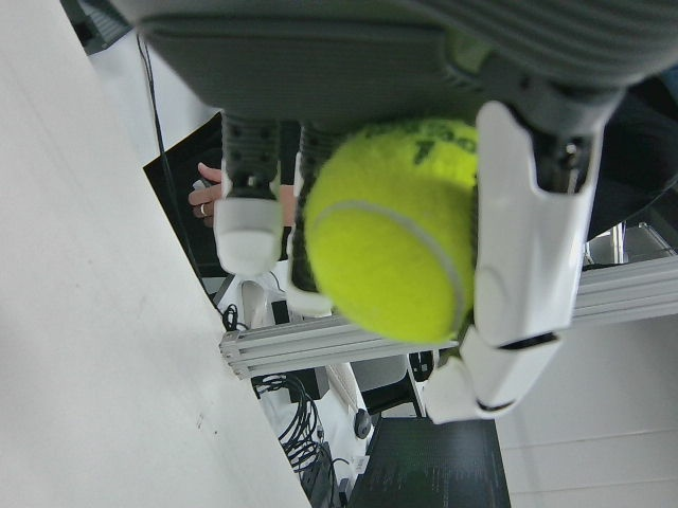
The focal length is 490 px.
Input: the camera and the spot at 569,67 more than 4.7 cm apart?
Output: Yes
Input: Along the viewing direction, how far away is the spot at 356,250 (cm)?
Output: 10.6
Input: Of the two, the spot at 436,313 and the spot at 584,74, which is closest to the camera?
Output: spot at 584,74
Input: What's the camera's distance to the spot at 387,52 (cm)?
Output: 7.9
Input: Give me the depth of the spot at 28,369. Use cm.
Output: 36.6
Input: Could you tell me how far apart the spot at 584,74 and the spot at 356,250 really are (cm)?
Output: 5.8
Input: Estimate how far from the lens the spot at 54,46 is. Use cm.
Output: 44.9
